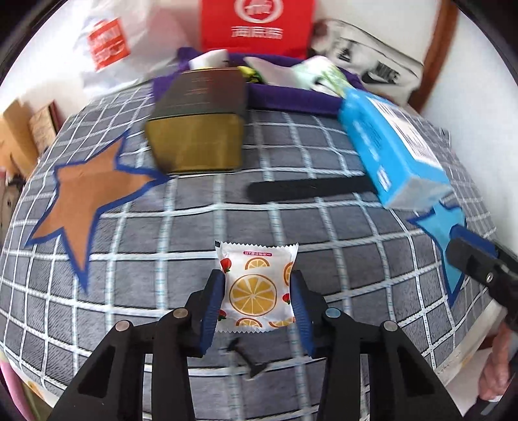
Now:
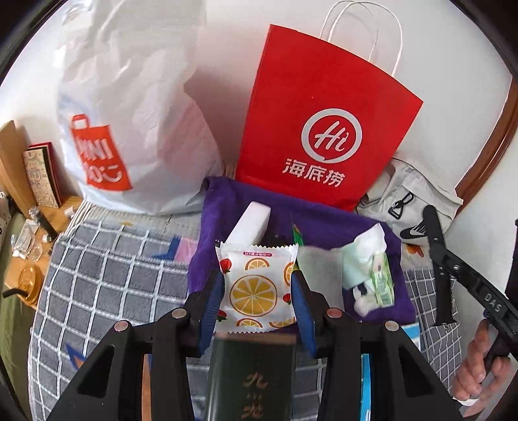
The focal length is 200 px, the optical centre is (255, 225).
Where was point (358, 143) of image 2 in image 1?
[281, 5]
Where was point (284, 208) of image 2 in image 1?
[242, 59]
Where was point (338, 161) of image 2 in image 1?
[272, 20]
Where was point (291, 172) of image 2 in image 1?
[238, 34]
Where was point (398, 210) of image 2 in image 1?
[347, 56]
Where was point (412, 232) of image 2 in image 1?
[371, 75]
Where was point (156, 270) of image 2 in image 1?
[143, 99]
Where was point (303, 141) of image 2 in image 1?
[237, 11]
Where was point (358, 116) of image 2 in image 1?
out of view
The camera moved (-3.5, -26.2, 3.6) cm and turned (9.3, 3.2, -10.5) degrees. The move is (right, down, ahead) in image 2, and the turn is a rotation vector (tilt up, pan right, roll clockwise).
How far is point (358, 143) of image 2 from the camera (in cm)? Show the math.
In image 1: (281, 5)
Lens distortion: too large to triangulate
Estimated depth ≈ 23.4 cm
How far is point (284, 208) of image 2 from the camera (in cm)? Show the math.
In image 1: (242, 59)
Lens distortion: too large to triangulate
Estimated depth ≈ 31.9 cm
